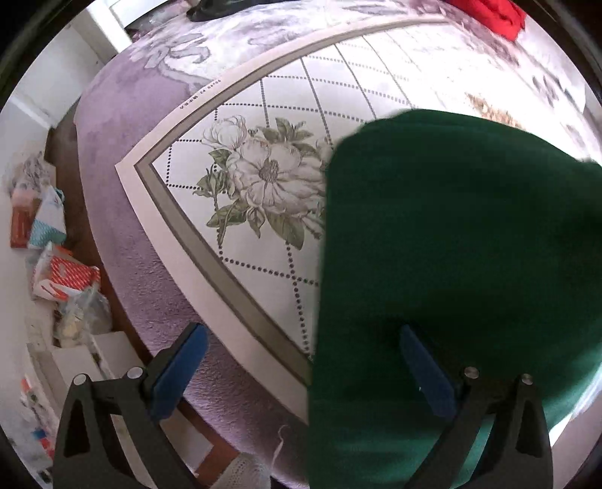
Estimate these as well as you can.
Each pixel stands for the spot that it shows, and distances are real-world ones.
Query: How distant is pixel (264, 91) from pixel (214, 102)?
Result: 0.053 metres.
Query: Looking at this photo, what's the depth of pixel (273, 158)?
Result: 0.175 metres.
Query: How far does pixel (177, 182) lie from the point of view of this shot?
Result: 0.176 metres.
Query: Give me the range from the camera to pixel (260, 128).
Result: 0.179 metres.
